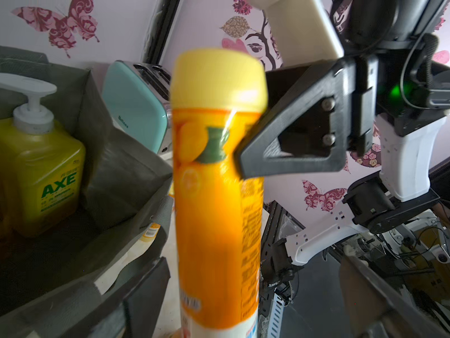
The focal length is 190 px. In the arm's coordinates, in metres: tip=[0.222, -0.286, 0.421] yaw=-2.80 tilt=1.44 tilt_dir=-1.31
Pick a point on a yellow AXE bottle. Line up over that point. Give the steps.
Yellow AXE bottle: at (36, 164)
Spot straight below the gripper: (228, 289)
Offset right in the image ≈ -0.220 m
Offset up in the image ≈ 0.161 m
Image right, in the arm's axes = (cos(yaw), sin(yaw)) = (cos(-2.80), sin(-2.80)) = (-0.942, -0.335)
Image up, in the arm's axes = (-sin(yaw), cos(yaw)) = (0.335, -0.942)
Move = offset right × image right + offset up × image up = -0.220 × (-0.942, -0.335) + 0.161 × (0.335, -0.942) = (0.261, -0.078) m
New position = tip + move = (0.222, -0.286) + (0.261, -0.078) = (0.483, -0.364) m
Distance to move = √(0.261² + (-0.078)²) = 0.272 m
Lined up before the move (within 0.02 m)? 0.272 ≥ 0.02, so no
